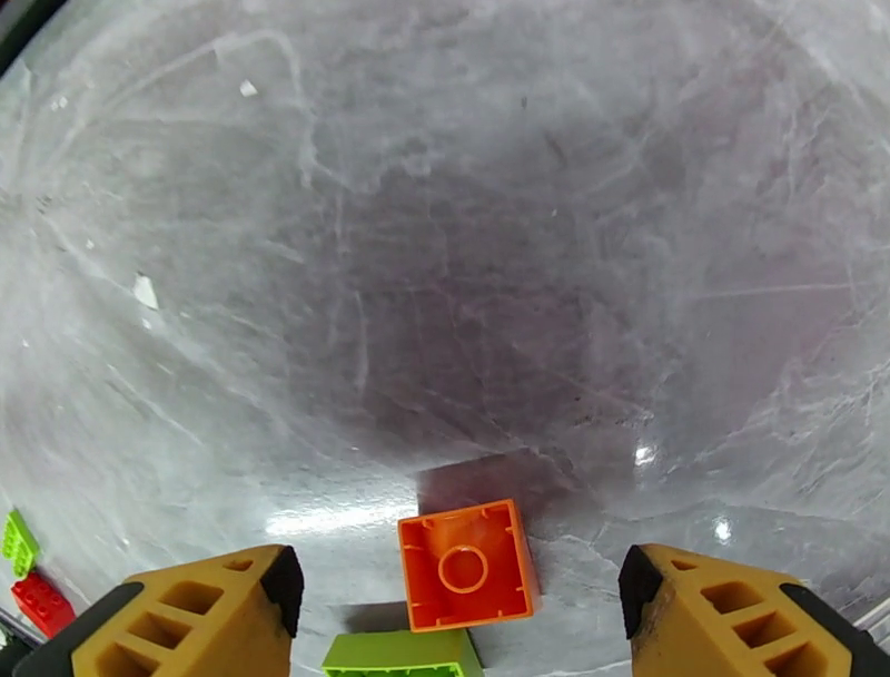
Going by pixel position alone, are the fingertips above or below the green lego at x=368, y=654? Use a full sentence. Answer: The fingertips appear above the green lego at x=368, y=654 in the picture.
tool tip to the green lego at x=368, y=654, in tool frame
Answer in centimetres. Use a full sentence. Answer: To bring the fingertips to the green lego at x=368, y=654, the gripper must move 3.1 centimetres left, 6.2 centimetres down and 0.6 centimetres forward.
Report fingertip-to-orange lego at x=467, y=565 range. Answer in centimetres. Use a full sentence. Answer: The gap from the gripper tips to the orange lego at x=467, y=565 is around 2.2 centimetres.
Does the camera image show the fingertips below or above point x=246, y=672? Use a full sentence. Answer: In the camera image, the fingertips are above point x=246, y=672.
